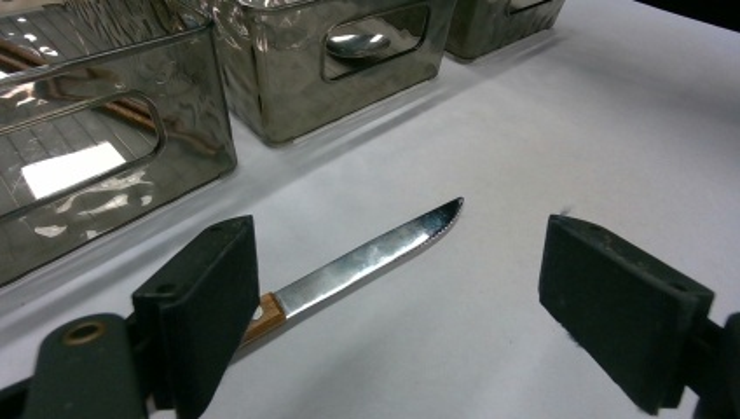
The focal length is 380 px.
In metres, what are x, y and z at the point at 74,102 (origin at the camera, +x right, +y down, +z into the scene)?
(-0.099, -0.036, 0.125)

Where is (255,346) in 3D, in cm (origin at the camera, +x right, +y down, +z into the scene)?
(-4.3, 5.1, 14.1)

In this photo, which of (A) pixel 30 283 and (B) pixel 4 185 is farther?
(B) pixel 4 185

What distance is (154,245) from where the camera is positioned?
16.7cm

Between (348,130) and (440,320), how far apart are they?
0.13 meters

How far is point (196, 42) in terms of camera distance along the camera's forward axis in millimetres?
145

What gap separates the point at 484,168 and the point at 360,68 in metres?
0.09

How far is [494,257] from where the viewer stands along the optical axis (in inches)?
7.09

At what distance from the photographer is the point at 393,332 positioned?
0.15 metres

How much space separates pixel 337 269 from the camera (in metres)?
0.17

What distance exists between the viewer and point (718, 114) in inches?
11.45

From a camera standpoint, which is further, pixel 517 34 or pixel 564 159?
pixel 517 34

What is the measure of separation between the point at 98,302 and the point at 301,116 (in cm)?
12.9

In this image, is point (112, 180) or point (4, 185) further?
point (4, 185)

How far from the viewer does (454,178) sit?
0.21 meters

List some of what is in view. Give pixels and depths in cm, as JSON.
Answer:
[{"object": "wooden-handled steel knife", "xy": [367, 262], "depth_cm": 17.0}]

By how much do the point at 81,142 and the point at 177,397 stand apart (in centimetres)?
19.3

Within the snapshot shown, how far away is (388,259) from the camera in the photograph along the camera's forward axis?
172 mm
